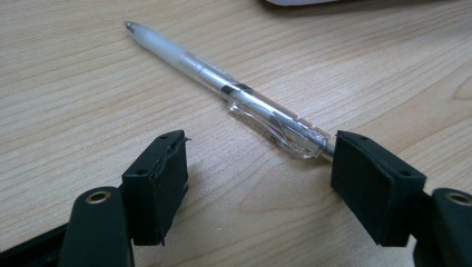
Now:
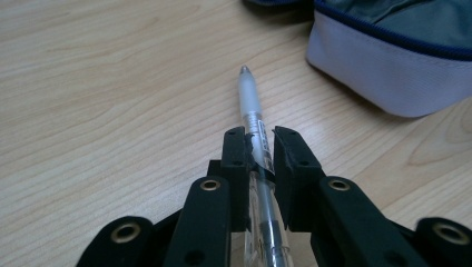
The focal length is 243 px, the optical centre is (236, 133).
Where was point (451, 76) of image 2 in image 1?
out of view
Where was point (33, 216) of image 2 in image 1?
[64, 126]
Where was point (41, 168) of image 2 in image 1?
[68, 83]
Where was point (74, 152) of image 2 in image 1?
[101, 71]
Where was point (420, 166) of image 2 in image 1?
[466, 100]
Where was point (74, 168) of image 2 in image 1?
[102, 85]
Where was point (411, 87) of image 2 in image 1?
out of view
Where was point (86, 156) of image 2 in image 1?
[114, 74]
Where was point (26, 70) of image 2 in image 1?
out of view
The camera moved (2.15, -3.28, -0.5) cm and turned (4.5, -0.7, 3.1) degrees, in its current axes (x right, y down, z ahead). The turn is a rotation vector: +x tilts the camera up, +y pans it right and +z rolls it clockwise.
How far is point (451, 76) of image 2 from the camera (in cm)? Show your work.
Same point in image 1: out of view, so can't triangulate
Estimated depth ~ 11.3 cm
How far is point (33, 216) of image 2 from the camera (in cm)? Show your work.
Same point in image 1: (64, 126)
Lens distortion: small
Corrected for the turn = (64, 126) rotated by (-4.5, 0.7, -3.1) degrees = (68, 154)
Disparity in y = 154 - 216 = -62 px
Pixels from centre = 154 - 133 = 21 px
Depth = (focal length * move down - pixels from centre * move ahead) / disparity = (243 * (-3.28) - 21 * (-0.5)) / (-62) = (-797.04 - (-10.5)) / (-62) = -786.54 / (-62) = 12.7 cm
